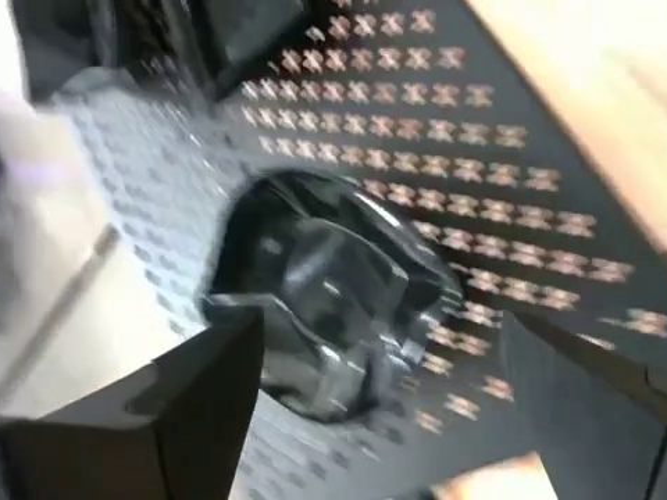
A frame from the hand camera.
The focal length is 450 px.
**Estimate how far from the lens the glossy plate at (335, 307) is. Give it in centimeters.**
I'd estimate 16.3 cm.

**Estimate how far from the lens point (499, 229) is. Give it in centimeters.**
I'd estimate 13.7 cm.

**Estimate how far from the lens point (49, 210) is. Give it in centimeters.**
I'd estimate 239.8 cm.

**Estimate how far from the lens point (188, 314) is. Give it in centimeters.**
I'd estimate 24.1 cm.

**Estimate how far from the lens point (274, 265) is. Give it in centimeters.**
I'd estimate 17.3 cm.

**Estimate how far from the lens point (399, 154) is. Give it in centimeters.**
I'd estimate 15.5 cm.

